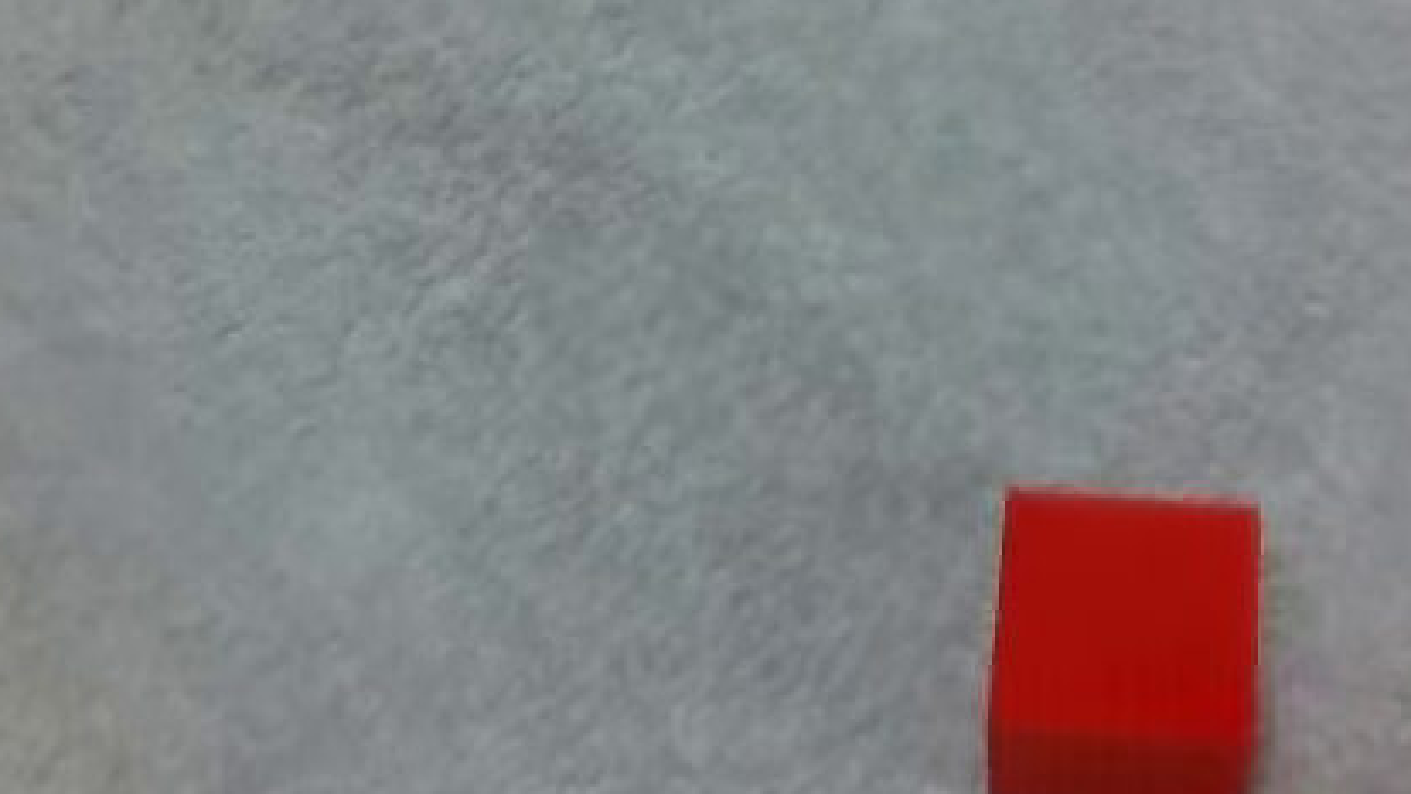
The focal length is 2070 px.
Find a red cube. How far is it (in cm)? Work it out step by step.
Location: (1123, 649)
Opposite edges: (994, 645), (1260, 663)
Span in the image = sqrt((1260 - 994)^2 + (663 - 645)^2) = 267 px
Physical span ≈ 3.8 cm
Distance = focal length * physical span / span in the image = 2070 * 3.8 / 267 = 29.5 cm
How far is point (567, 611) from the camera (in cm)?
35.1
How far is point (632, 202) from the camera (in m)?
0.388
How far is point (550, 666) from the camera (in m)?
0.347
